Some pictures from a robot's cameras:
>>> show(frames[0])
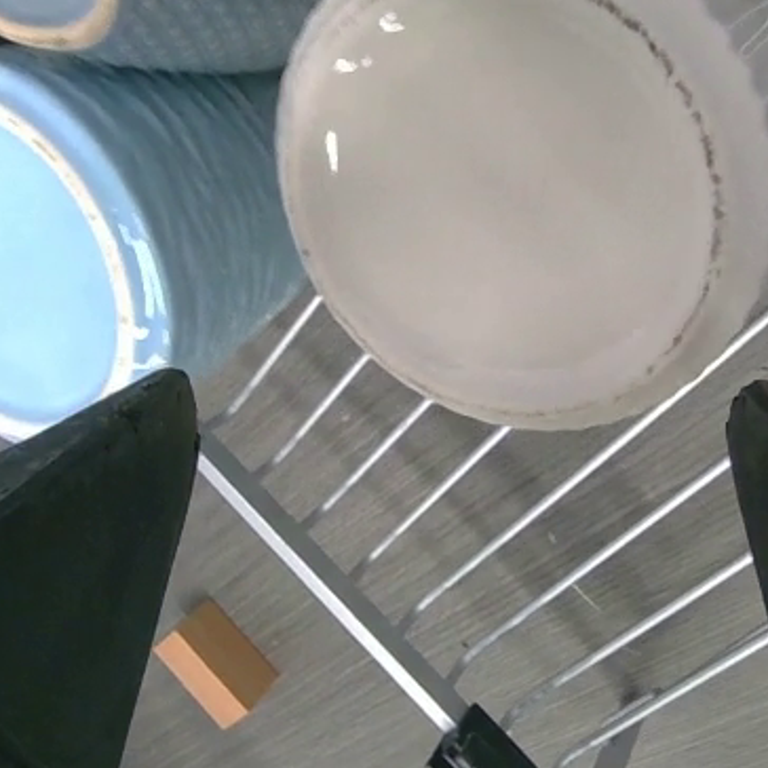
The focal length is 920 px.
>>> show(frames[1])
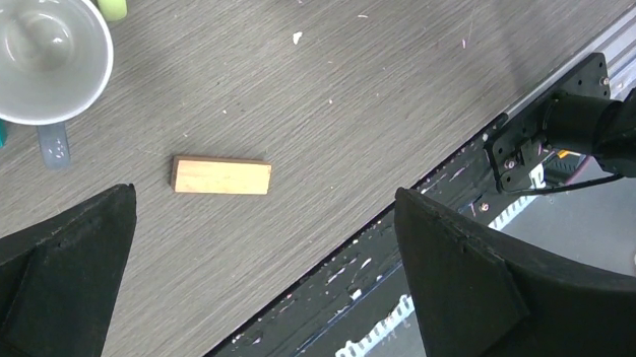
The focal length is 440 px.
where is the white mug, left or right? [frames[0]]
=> Right
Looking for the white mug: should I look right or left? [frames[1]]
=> Left
